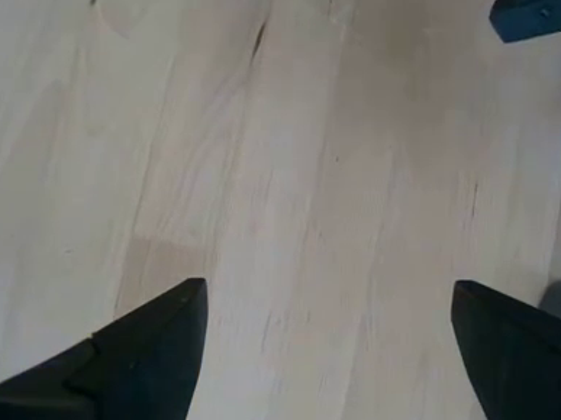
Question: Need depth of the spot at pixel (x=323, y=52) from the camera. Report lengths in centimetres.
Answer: It's about 28.4 cm away.

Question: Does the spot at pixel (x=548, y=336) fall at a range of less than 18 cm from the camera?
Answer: yes

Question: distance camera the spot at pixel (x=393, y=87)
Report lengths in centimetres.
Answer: Around 29.7 cm.

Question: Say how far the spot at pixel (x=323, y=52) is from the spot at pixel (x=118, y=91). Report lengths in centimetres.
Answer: Close to 12.1 cm.

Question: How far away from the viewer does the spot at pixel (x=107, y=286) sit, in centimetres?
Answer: 24.4 cm from the camera.

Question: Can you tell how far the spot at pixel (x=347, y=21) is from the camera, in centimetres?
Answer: Maybe 28.9 cm.

